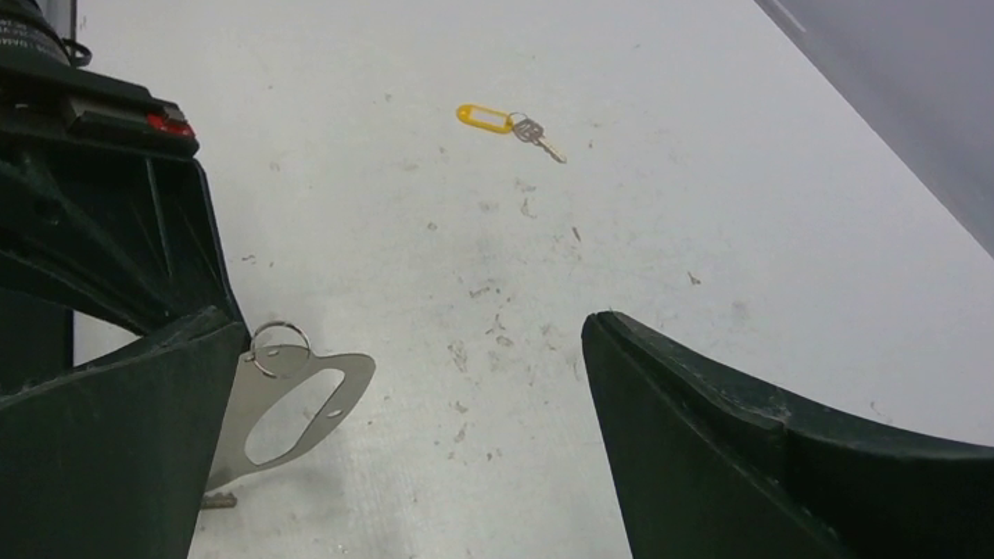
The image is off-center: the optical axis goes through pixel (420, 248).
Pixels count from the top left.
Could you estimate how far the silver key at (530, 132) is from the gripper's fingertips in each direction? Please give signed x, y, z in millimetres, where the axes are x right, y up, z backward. (95, 116, -361)
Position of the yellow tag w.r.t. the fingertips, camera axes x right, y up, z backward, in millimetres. (50, 130, -362)
